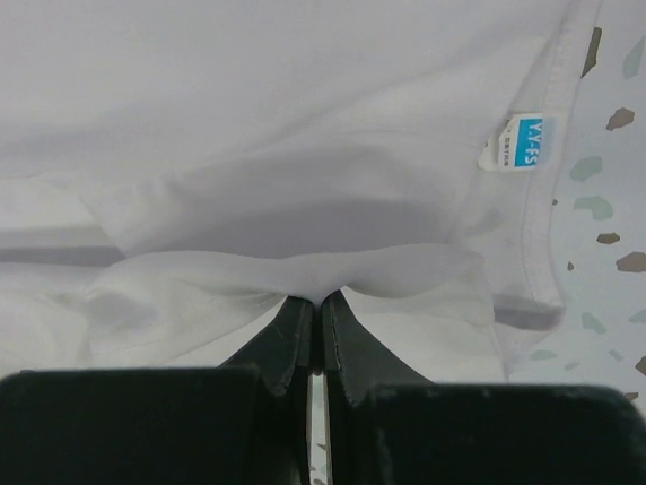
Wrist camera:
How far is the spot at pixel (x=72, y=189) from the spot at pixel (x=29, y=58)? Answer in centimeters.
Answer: 6.1 cm
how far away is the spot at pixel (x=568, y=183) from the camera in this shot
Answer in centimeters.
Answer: 20.0 cm
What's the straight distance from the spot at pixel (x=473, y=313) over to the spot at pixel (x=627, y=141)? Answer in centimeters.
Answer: 10.0 cm
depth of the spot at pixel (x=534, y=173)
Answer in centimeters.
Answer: 19.9 cm
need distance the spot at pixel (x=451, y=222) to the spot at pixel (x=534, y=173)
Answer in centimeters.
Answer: 4.2 cm
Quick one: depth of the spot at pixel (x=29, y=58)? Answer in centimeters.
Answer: 18.7 cm
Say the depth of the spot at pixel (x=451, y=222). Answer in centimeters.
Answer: 21.3 cm
